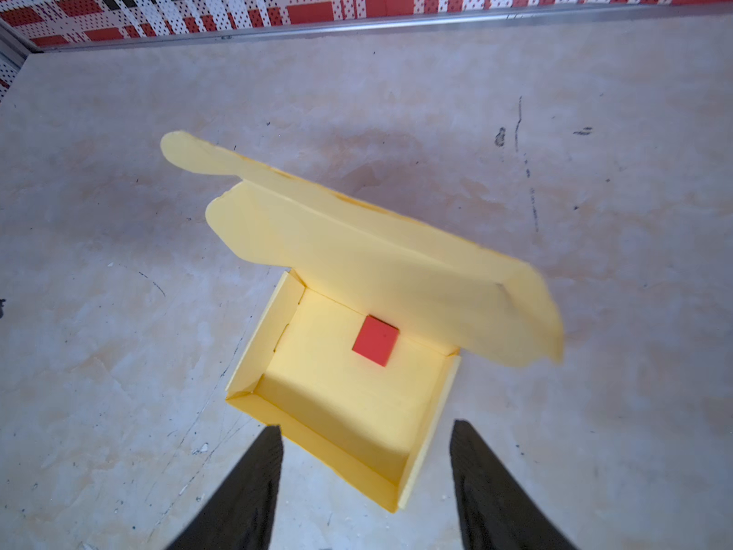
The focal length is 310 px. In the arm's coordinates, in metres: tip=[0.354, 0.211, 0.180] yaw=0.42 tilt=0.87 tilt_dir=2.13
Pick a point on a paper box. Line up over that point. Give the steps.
Paper box: pixel (352, 415)
Where the gripper would land: (394, 419)
Error right in the picture ≈ -0.034 m
Error up in the picture ≈ 0.003 m
Picture right, in the arm's axes = (cos(yaw), sin(yaw)) = (cos(0.42), sin(0.42)) = (0.913, 0.408)
Picture up, in the arm's axes = (-sin(yaw), cos(yaw)) = (-0.408, 0.913)
Move = error right × picture right + error up × picture up = -0.034 × (0.913, 0.408) + 0.003 × (-0.408, 0.913) = (-0.032, -0.011) m
Target = tip + move = (0.354, 0.211) + (-0.032, -0.011) = (0.322, 0.200) m
Distance to move = √((-0.032)² + (-0.011)²) = 0.034 m
Lined up before the move (within 0.02 m)? 0.034 ≥ 0.02, so no
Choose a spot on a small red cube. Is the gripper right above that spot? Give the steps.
Small red cube: pixel (377, 337)
Where the gripper would land: (394, 419)
Error right in the picture ≈ -0.010 m
Error up in the picture ≈ 0.059 m
Picture right, in the arm's axes = (cos(yaw), sin(yaw)) = (cos(0.42), sin(0.42)) = (0.913, 0.408)
Picture up, in the arm's axes = (-sin(yaw), cos(yaw)) = (-0.408, 0.913)
Move = error right × picture right + error up × picture up = -0.010 × (0.913, 0.408) + 0.059 × (-0.408, 0.913) = (-0.033, 0.050) m
Target = tip + move = (0.354, 0.211) + (-0.033, 0.050) = (0.321, 0.261) m
Distance to move = √((-0.033)² + 0.050²) = 0.060 m
Lined up (within 0.02 m)? 0.060 ≥ 0.02, so no
